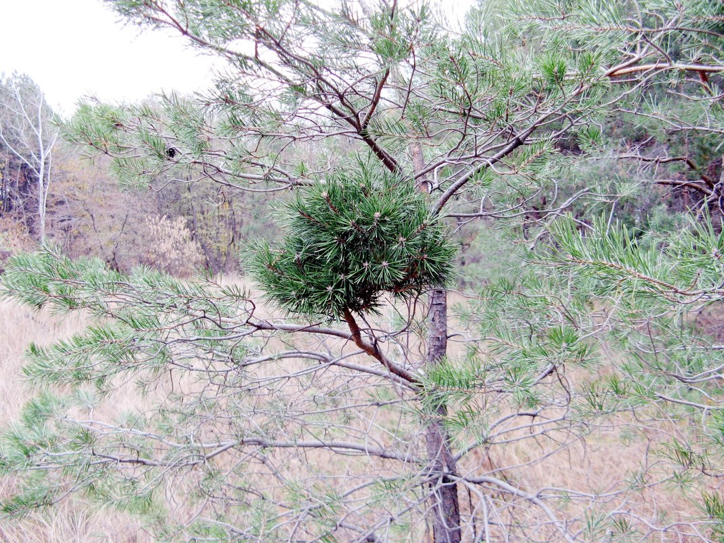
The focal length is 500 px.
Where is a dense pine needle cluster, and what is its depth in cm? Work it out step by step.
Pixel: (353, 246)
Opposite edges: (249, 270), (443, 224)
Apparent size = sqrt((443 - 249)^2 + (270 - 224)^2) = 199 px
Actual size: about 38.7 cm
Distance from the camera = focal length * actual size / apparent size = 500 * 38.7 / 199 = 97.2 cm
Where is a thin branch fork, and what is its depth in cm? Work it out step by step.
Pixel: (375, 350)
Opposite edges: (344, 316), (418, 384)
Apparent size = sqrt((418 - 344)^2 + (384 - 316)^2) = 100 px
Actual size: about 25.0 cm
Distance from the camera = focal length * actual size / apparent size = 500 * 25.0 / 100 = 125.0 cm
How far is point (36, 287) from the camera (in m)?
1.087
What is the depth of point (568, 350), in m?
0.949
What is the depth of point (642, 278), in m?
0.770
